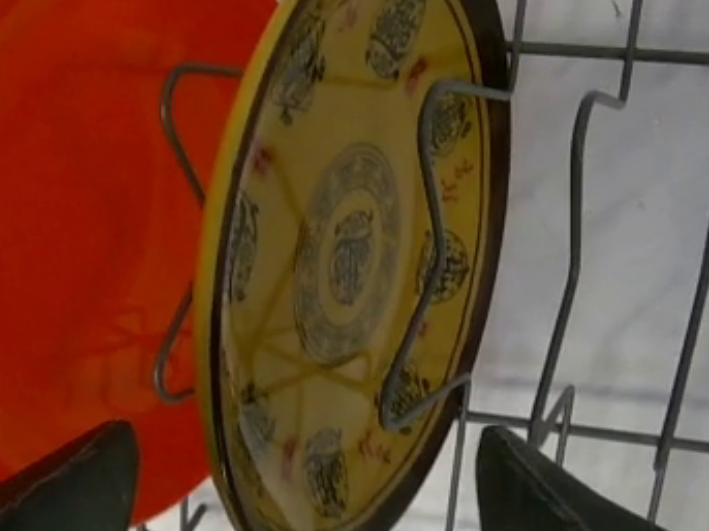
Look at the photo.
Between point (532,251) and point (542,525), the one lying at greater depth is point (532,251).
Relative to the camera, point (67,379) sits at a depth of 17.7cm.
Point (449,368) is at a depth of 24.2cm.
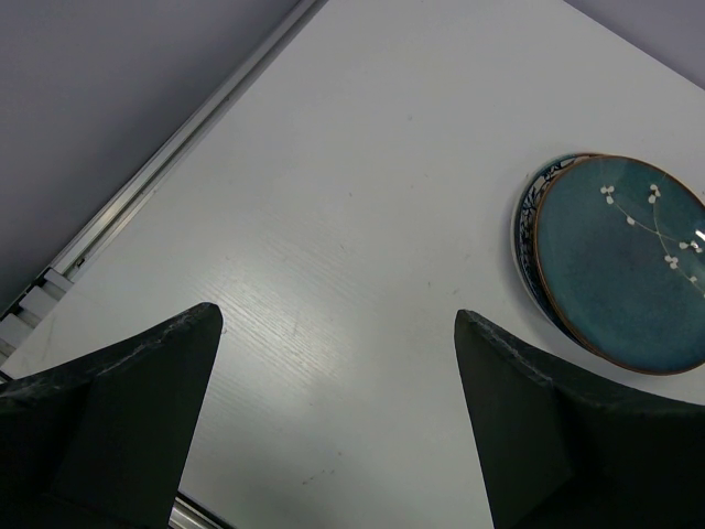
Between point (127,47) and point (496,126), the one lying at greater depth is point (496,126).
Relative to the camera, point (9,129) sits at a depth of 30.1cm.
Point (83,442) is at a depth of 7.3cm.
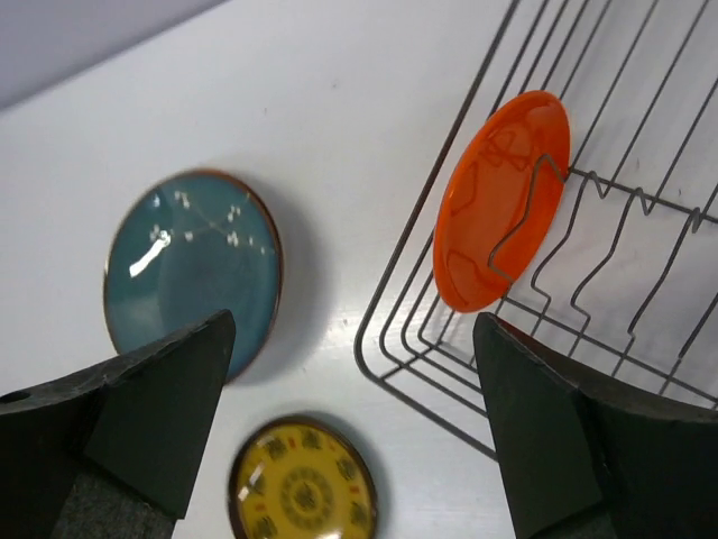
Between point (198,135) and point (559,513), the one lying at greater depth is point (198,135).
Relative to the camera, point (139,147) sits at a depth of 52.2cm.
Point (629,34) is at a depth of 33.6cm.
